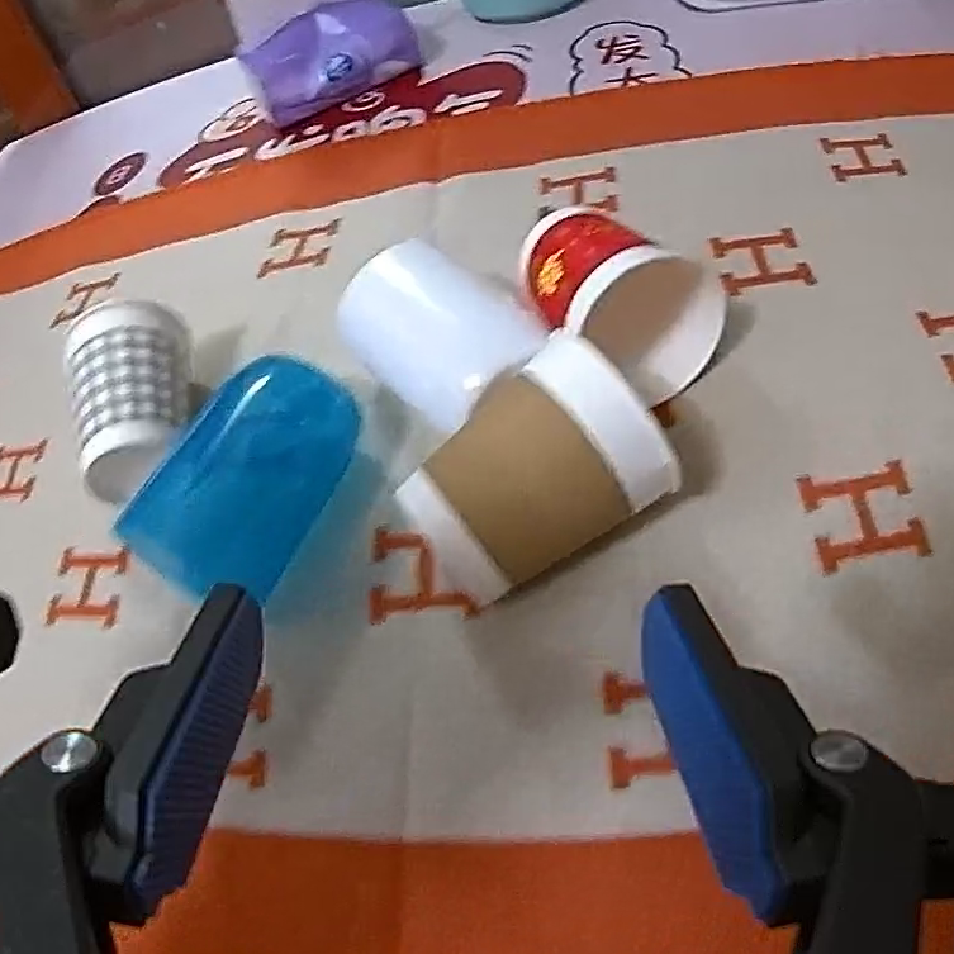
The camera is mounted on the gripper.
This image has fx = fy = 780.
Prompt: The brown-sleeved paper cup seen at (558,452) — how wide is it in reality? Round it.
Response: 8 centimetres

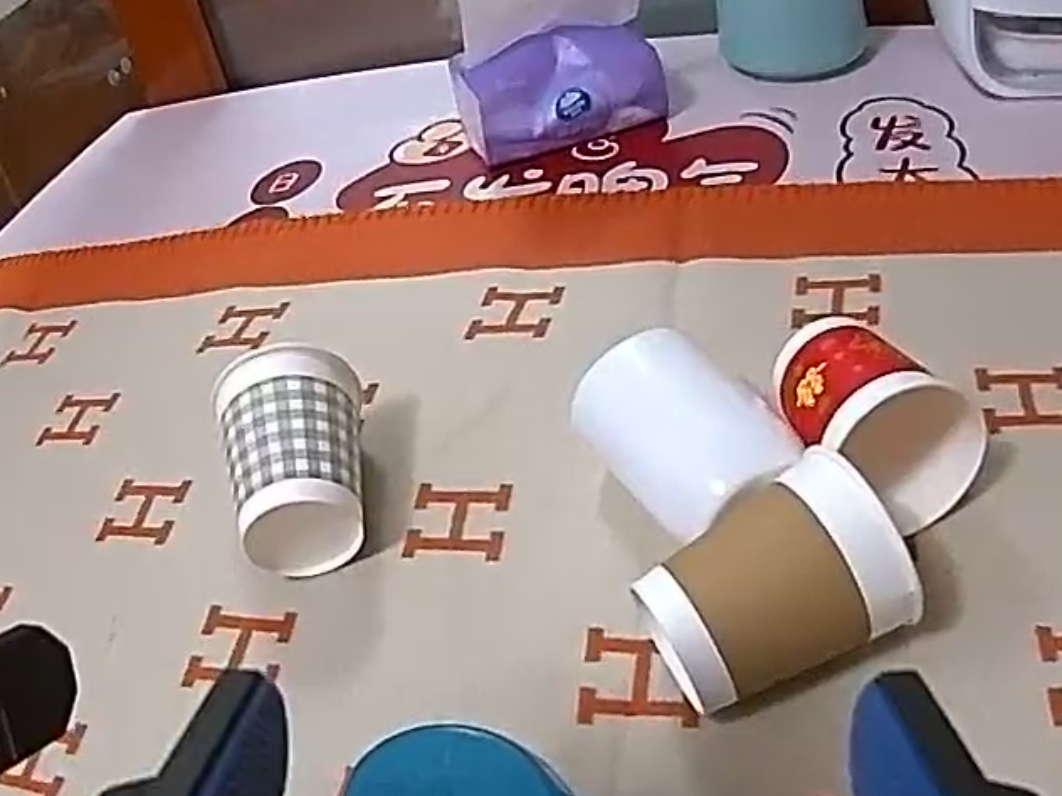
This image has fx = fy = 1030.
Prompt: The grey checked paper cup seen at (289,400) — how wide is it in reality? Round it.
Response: 6 centimetres

